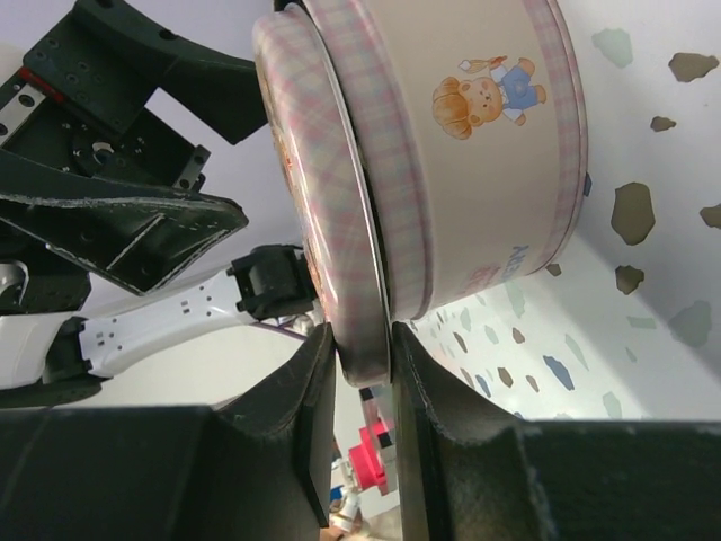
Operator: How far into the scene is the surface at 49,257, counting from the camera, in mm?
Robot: About 298 mm
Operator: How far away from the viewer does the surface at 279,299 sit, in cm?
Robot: About 52.7 cm
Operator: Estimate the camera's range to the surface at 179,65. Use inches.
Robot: About 8.9 in
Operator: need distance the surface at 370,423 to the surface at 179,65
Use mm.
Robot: About 945 mm
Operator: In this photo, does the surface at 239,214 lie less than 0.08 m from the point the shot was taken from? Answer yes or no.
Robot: No
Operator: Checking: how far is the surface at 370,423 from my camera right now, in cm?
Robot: About 105.0 cm
